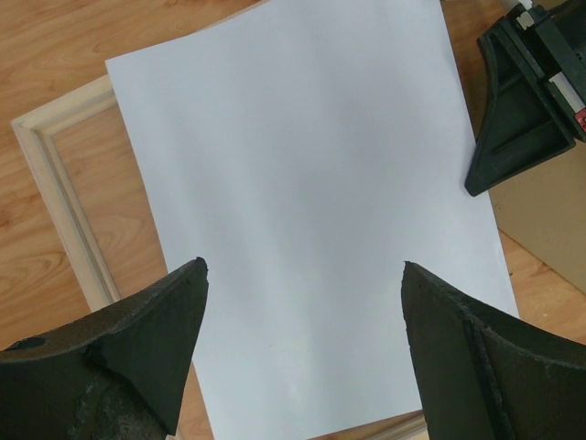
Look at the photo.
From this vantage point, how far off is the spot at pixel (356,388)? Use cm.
Its depth is about 37.3 cm.
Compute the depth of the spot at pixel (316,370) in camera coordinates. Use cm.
Depth: 37.6 cm.
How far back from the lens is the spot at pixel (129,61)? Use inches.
The depth is 14.7 in.
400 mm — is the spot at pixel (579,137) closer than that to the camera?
yes
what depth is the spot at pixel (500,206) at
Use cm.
36.8 cm, roughly.
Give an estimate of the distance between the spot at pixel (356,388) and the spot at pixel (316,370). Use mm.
Best guess: 42 mm.
